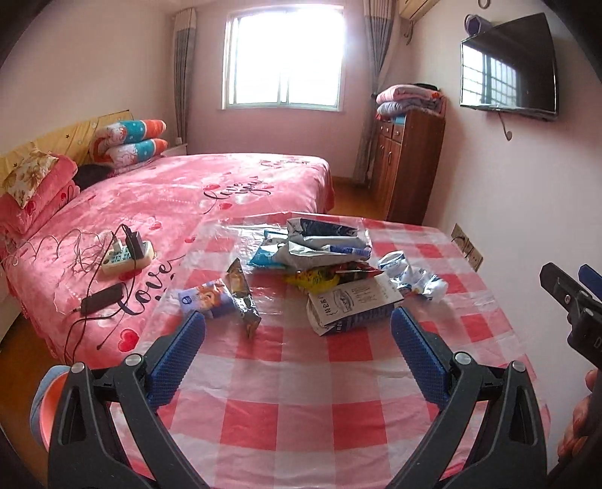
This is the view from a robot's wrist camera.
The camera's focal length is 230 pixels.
The pink bed at pixel (188, 196) sits 913 mm from the camera.
Along the depth axis, the white milk carton at pixel (352, 305) lies beyond the red-and-white checked table at pixel (301, 376) by 56 mm.
The small blue box at pixel (207, 299) lies at roughly 296 mm from the camera.
